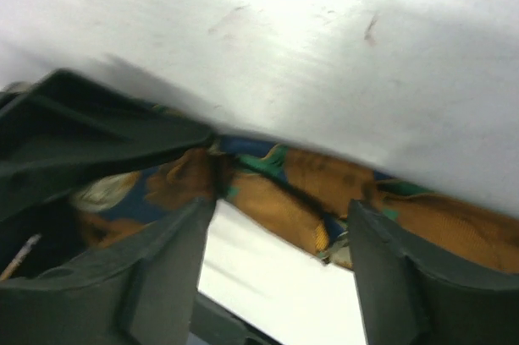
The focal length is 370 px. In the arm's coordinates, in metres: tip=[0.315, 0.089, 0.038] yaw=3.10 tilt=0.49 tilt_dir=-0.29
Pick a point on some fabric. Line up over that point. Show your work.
Fabric: pixel (292, 186)
Going straight down, the gripper lands at: (302, 167)
Gap right in the image ≈ -0.004 m
Gap up in the image ≈ -0.014 m
Image right, in the arm's axes = (cos(yaw), sin(yaw)) = (cos(3.10), sin(3.10)) = (-0.999, 0.042)
Image up, in the arm's axes = (-sin(yaw), cos(yaw)) = (-0.042, -0.999)
Move = gap right · image right + gap up · image up = -0.004 · (-0.999, 0.042) + (-0.014) · (-0.042, -0.999) = (0.005, 0.014) m
Goal = tip + move = (0.315, 0.089) + (0.005, 0.014) = (0.320, 0.103) m
Distance to move = √(0.005² + 0.014²) = 0.015 m
Lined up before moving (within 0.02 m)? 0.015 < 0.02, so yes
